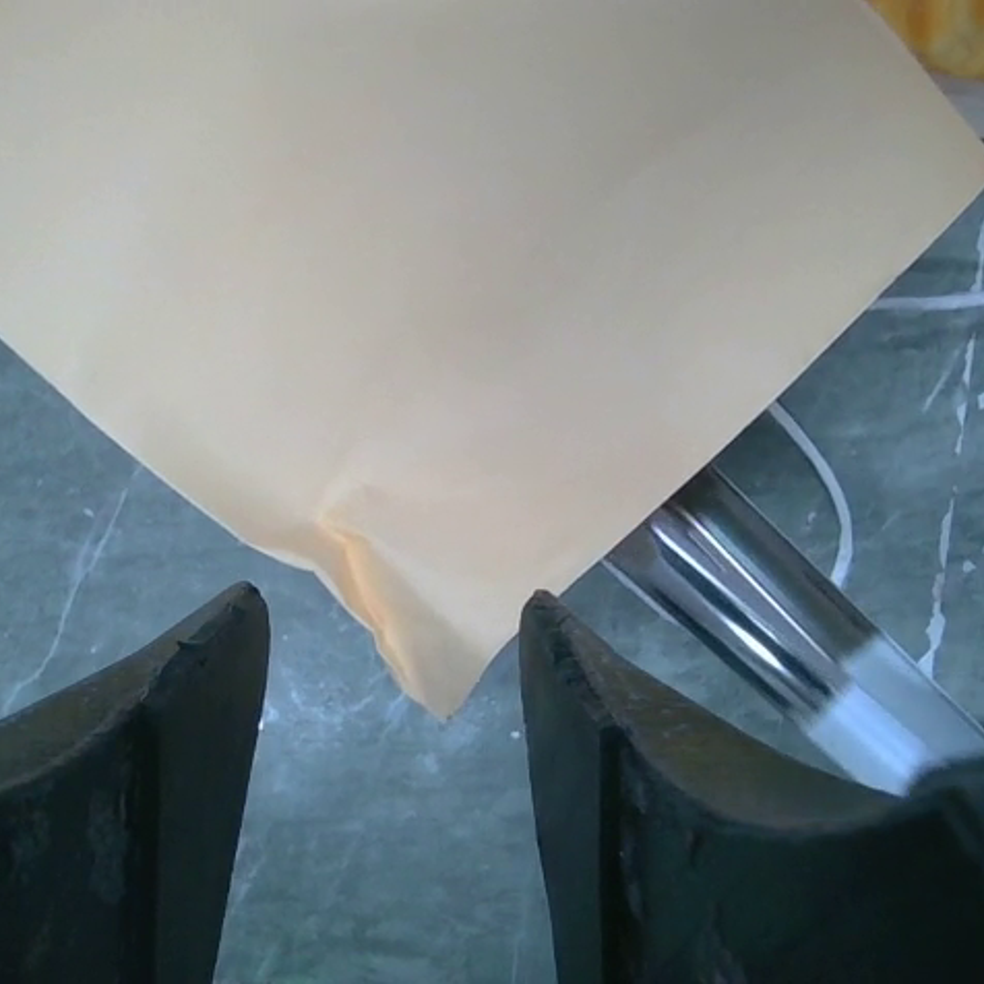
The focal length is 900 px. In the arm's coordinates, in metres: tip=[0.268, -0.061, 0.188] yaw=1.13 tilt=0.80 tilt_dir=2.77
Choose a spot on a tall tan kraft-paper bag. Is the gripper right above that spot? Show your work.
Tall tan kraft-paper bag: pixel (420, 249)
Spot straight below the gripper: (423, 539)
Error right in the picture ≈ -0.001 m
Error up in the picture ≈ 0.070 m
Picture right, in the arm's axes = (cos(yaw), sin(yaw)) = (cos(1.13), sin(1.13)) = (0.427, 0.904)
Picture up, in the arm's axes = (-sin(yaw), cos(yaw)) = (-0.904, 0.427)
Move = error right · picture right + error up · picture up = -0.001 · (0.427, 0.904) + 0.070 · (-0.904, 0.427) = (-0.064, 0.029) m
Goal = tip + move = (0.268, -0.061) + (-0.064, 0.029) = (0.204, -0.032) m
Length of the move = √((-0.064)² + 0.029²) = 0.070 m
Lined up (within 0.02 m)? 0.070 ≥ 0.02, so no
